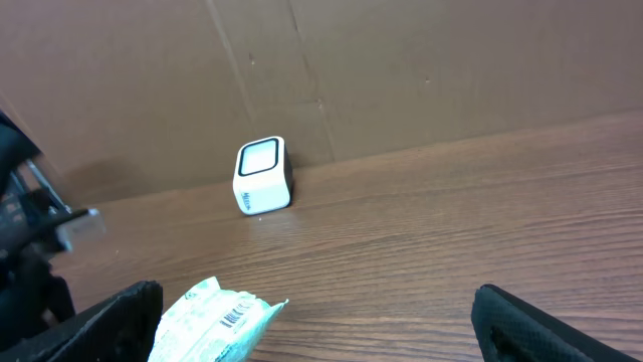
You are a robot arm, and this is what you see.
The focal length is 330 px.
- Give me the direct distance from the spot at pixel (618, 19) to the spot at pixel (465, 41). In mm, please.
- 197 mm
- How much distance separates the camera from the spot at pixel (618, 19), in mm?
- 453 mm
- Is distance camera to the spot at pixel (465, 41) smaller than 210 mm? Yes or no?
- no
- From this vantage point, how far off is the spot at pixel (274, 304), in mm?
- 354 mm
- depth from camera for the spot at pixel (529, 16)
In mm, please.
- 471 mm
- Compute the depth of the spot at pixel (28, 122) in camera coordinates. In mm, please.
- 790 mm
- Checking: how far is the spot at pixel (96, 202) from my camera right now, in mm?
- 870 mm
- Tell me the distance from the viewpoint to the spot at pixel (473, 62). In mm, please.
- 517 mm
